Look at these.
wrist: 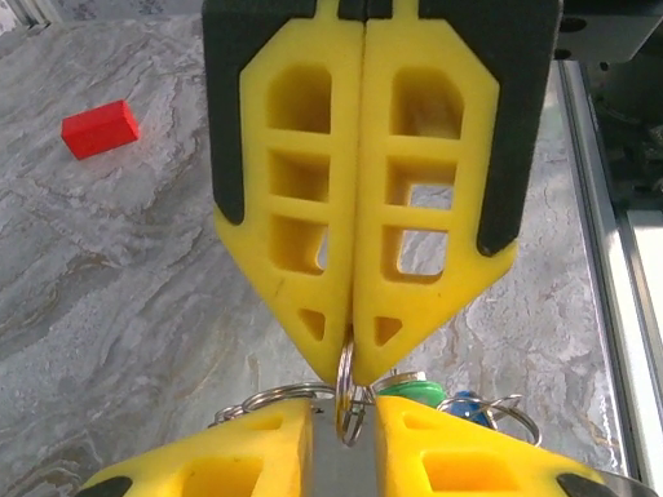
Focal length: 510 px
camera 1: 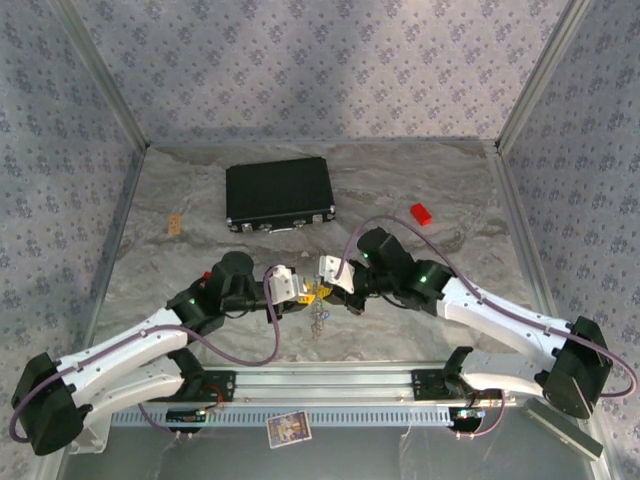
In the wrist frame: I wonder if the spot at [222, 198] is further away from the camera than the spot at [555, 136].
No.
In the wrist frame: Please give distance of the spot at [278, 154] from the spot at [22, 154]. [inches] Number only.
20.1
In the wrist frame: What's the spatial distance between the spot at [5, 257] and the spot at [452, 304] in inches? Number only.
16.8
